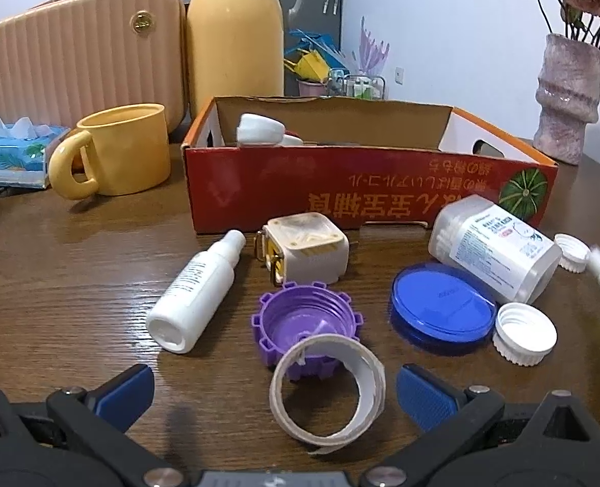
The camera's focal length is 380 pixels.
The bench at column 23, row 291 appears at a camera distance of 22.4 centimeters.
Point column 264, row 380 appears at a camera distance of 17.8 centimeters.
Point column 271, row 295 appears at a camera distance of 19.8 centimeters.
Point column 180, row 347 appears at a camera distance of 18.3 centimeters.
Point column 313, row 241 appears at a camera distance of 22.9 centimeters.
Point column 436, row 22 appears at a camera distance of 138.6 centimeters.
